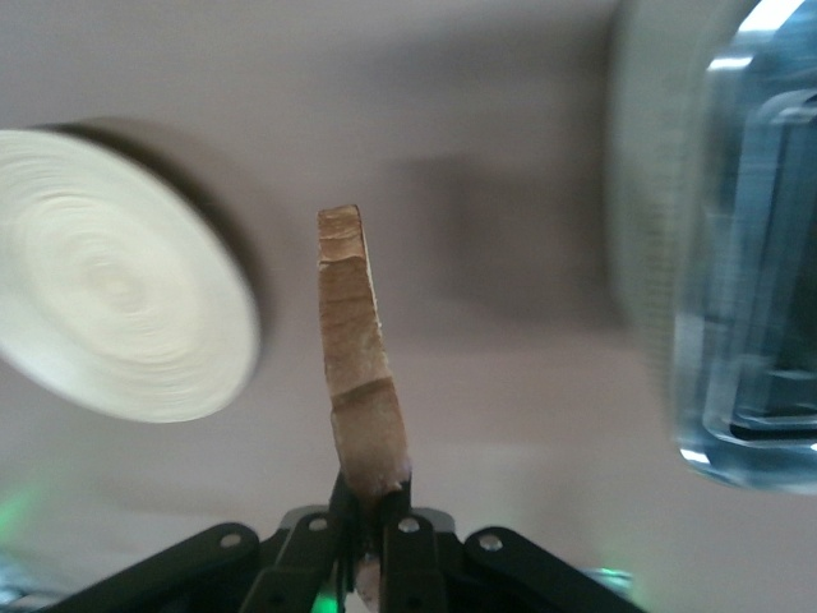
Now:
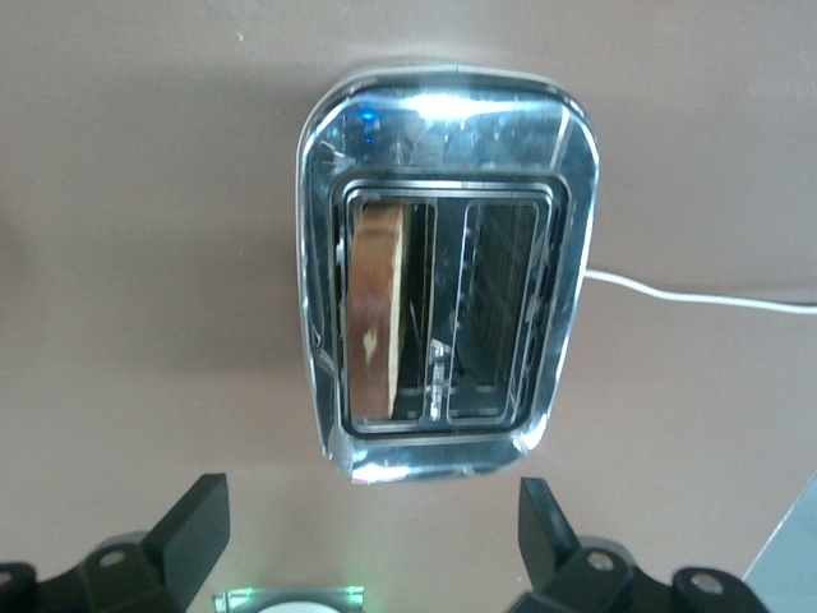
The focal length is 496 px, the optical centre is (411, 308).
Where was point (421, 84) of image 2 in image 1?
out of view
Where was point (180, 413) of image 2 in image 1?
[446, 391]
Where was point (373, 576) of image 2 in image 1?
[644, 562]
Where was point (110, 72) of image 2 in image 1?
[378, 37]
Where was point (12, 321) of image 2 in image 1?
[295, 309]
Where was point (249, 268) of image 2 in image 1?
[522, 234]
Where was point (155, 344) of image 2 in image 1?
[422, 323]
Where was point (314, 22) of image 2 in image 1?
out of view
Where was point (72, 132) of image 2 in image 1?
[342, 112]
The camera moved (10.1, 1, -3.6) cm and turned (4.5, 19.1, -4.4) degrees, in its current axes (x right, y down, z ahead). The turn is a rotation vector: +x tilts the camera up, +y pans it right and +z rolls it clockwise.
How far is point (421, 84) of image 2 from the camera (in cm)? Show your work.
Same point in image 1: out of view, so can't triangulate
Depth ≈ 22.2 cm
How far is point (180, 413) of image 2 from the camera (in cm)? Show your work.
Same point in image 1: (446, 391)
Lens distortion: small
Corrected for the turn = (446, 391) rotated by (-4.5, -19.1, 4.4) degrees = (268, 432)
Parallax in x = 268 − 180 = 88 px
Pixels from centre = 268 − 411 = -143 px
Depth = (focal length × move right − pixels from centre × move ahead) / parallax = (496 × 10.1 − (-143) × (-3.6)) / 88 = (5009.6 − 514.8) / 88 = 4494.8 / 88 = 51.1 cm
